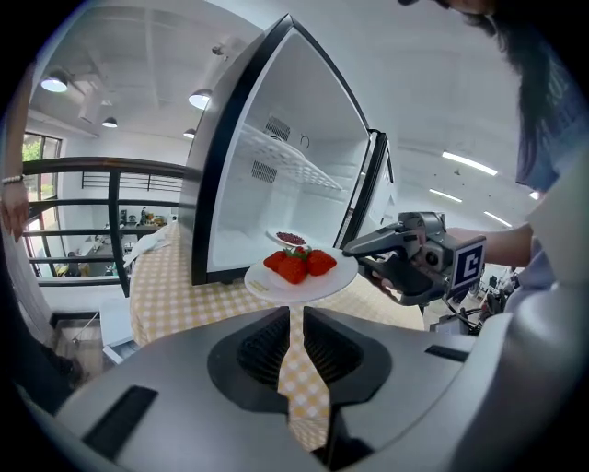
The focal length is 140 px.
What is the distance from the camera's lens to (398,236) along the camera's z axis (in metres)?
0.169

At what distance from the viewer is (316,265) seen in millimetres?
159

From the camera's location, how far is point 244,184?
0.375 metres

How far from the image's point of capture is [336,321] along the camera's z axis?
0.262 feet

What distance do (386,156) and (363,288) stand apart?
0.439 meters

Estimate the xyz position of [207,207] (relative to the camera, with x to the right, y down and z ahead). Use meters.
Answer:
(-0.108, -0.037, 0.150)

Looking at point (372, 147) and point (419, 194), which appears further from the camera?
point (419, 194)

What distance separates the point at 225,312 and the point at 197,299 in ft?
0.184

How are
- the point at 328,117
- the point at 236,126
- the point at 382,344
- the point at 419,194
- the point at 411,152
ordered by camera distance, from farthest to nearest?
the point at 419,194
the point at 411,152
the point at 328,117
the point at 236,126
the point at 382,344

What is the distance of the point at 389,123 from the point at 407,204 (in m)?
3.393

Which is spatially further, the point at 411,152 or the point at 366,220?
the point at 411,152

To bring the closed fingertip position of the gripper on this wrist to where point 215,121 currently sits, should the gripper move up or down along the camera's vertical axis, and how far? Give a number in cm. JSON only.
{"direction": "up", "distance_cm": 19.4}

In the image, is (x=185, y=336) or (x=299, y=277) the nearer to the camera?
(x=185, y=336)

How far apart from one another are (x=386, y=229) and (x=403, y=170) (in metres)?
5.459

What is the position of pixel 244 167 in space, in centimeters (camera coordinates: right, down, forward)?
(-14.6, -20.0, 35.4)

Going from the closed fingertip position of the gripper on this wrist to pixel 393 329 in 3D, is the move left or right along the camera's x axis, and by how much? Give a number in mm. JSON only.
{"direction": "right", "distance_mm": 46}

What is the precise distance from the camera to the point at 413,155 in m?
2.918

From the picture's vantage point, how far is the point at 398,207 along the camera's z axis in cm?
468.4

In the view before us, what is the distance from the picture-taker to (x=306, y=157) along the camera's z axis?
0.489 meters

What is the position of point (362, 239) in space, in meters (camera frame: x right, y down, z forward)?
(0.098, 0.001, 0.195)

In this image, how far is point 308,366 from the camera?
0.148 meters

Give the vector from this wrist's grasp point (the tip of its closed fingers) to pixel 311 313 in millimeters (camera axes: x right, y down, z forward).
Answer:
(3, 2, -15)

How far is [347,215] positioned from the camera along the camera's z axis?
44.0 centimetres

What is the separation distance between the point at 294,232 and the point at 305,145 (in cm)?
33.4

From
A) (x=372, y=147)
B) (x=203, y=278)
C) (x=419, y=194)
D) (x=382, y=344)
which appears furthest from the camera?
(x=419, y=194)

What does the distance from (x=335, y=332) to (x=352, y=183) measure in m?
0.438

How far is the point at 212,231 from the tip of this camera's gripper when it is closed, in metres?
0.145
